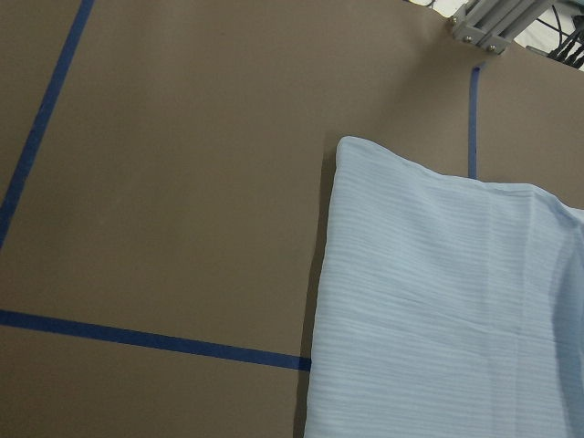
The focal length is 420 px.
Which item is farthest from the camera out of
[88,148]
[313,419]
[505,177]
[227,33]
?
[505,177]

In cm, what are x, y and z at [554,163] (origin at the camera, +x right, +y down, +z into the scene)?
(29.7, -6.6, 48.0)

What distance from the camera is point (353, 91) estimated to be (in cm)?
42.7

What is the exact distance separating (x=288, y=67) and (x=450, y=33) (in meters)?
0.21

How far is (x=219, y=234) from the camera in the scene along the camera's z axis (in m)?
0.35

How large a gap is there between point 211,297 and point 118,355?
7.6cm

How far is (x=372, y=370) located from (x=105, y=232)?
23.6 centimetres

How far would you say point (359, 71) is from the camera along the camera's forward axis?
17.19 inches

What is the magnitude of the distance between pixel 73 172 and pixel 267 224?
158mm

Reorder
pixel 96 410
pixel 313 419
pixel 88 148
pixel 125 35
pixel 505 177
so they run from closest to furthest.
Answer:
1. pixel 96 410
2. pixel 313 419
3. pixel 88 148
4. pixel 125 35
5. pixel 505 177

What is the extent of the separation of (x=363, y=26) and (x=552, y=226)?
294 millimetres

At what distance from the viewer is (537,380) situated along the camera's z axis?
1.268 feet

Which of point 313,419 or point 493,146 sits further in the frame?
point 493,146

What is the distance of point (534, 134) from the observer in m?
0.48

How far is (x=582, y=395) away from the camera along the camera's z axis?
0.40 metres

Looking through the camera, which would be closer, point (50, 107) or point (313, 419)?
point (313, 419)

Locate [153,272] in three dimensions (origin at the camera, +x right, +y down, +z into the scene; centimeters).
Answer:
(-10.6, 3.9, 32.4)

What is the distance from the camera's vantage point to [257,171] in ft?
1.23

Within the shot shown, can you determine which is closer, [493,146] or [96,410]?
[96,410]

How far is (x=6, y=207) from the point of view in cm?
31.0

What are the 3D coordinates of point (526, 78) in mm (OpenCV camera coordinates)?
(280, -171, 505)

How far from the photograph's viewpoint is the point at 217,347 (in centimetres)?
32.1

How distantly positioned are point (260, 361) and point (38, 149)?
0.779 feet
